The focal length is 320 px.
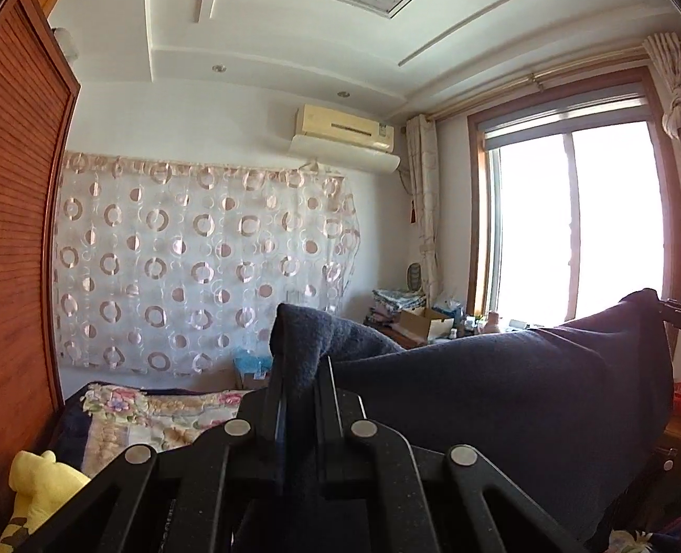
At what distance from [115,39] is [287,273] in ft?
6.405

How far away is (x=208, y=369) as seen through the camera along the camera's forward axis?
6.528 feet

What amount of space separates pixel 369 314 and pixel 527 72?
2119 millimetres

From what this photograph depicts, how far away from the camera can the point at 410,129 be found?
7.997 feet

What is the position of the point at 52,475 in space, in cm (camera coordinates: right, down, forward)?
(-50.9, 36.5, 32.3)

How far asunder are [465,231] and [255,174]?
1.507 m

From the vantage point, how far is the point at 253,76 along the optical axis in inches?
75.16

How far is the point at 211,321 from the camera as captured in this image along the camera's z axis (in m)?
1.993

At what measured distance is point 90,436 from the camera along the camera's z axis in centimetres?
74.8

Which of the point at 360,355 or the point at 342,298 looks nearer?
the point at 360,355

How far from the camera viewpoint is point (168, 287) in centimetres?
185.1

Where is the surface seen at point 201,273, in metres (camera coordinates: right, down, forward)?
(-0.890, -0.022, 1.947)

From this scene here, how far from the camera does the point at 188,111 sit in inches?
72.81

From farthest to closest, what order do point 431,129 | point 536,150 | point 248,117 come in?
1. point 431,129
2. point 248,117
3. point 536,150

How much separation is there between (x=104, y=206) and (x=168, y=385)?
125.8 centimetres

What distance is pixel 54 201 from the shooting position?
32.75 inches

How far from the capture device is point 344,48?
164.3cm

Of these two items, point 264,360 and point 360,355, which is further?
point 264,360

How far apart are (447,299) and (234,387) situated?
1.619 metres

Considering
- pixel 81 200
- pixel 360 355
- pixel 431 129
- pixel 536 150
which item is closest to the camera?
pixel 360 355

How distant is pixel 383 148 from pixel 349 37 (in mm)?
970

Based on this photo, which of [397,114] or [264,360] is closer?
[264,360]

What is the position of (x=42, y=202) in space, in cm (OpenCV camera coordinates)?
(-101.9, -27.5, 74.6)
